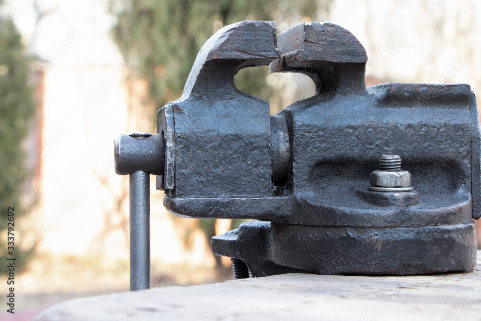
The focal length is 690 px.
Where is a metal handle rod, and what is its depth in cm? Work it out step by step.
Pixel: (139, 230)
Edge pixels: (139, 170), (140, 288)
Apparent span = √((140 - 139)² + (288 - 170)²) = 118 px
Actual span ≈ 6.9 cm
Depth = focal length × actual span / apparent span = 690 × 6.9 / 118 = 40.3 cm
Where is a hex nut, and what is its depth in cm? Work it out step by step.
Pixel: (390, 179)
Edge pixels: (370, 178), (410, 179)
Apparent span = √((410 - 370)² + (179 - 178)²) = 40 px
Actual span ≈ 2.5 cm
Depth = focal length × actual span / apparent span = 690 × 2.5 / 40 = 43.1 cm
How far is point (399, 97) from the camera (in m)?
0.44
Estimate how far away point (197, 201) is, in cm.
41.1
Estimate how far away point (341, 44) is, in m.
0.43
